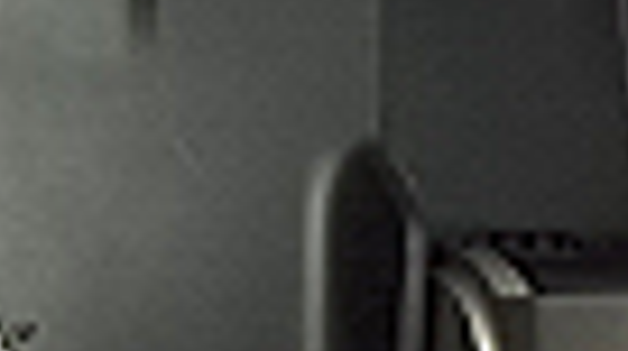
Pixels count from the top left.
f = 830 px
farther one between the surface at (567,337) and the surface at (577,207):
surface at (577,207)
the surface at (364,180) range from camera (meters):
0.428
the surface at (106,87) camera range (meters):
0.407
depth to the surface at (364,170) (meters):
0.431
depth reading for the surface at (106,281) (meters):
0.389
